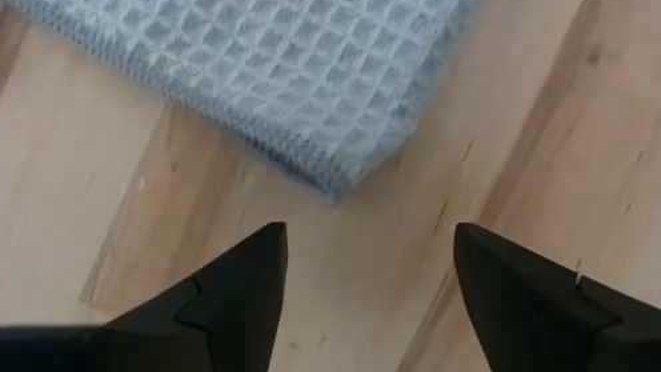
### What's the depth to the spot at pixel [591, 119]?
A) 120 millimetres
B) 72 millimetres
A) 120 millimetres

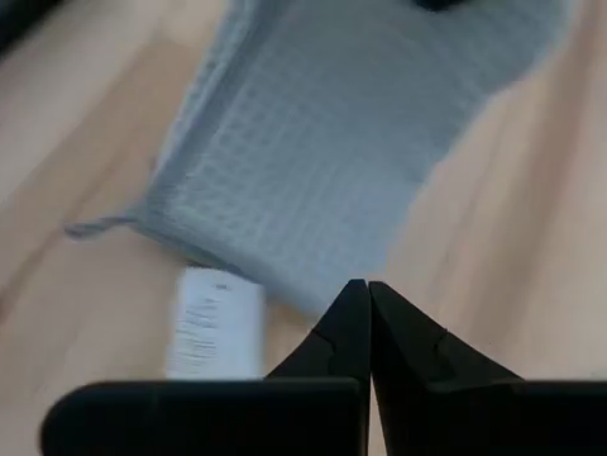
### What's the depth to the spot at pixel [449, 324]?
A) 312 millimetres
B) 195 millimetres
B) 195 millimetres

